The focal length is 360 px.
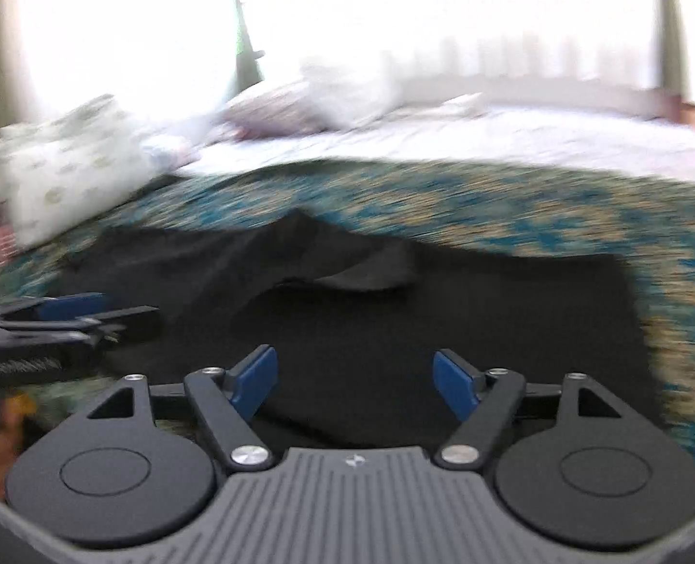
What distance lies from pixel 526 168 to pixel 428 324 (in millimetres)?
456

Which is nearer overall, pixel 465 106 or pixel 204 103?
pixel 465 106

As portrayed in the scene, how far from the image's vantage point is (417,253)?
319mm

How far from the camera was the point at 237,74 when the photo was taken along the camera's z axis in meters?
1.630

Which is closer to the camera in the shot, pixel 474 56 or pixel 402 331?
pixel 402 331

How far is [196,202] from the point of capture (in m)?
0.617

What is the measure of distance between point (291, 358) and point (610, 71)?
1.785 meters

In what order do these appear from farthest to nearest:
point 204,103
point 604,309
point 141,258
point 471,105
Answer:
1. point 204,103
2. point 471,105
3. point 141,258
4. point 604,309

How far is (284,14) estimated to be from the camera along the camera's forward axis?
1.528 metres

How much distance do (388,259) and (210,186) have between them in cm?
51.9

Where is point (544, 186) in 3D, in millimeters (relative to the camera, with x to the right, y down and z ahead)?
(289, -139, 462)

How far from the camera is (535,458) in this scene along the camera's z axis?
0.053 metres

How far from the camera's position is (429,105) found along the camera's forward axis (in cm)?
151.8

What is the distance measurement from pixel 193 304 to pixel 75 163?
26.17 inches

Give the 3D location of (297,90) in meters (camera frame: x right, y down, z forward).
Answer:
(-0.185, -0.684, 1.158)

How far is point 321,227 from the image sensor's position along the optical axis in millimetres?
375

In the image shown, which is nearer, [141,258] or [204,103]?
[141,258]

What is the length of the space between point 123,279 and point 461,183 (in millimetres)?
467

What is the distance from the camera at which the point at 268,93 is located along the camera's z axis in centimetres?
116.4

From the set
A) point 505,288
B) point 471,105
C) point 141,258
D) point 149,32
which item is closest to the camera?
point 505,288

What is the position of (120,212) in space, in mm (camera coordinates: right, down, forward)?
(-514, -152, 691)

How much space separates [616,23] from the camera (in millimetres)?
944

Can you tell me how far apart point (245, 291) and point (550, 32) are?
1.695m
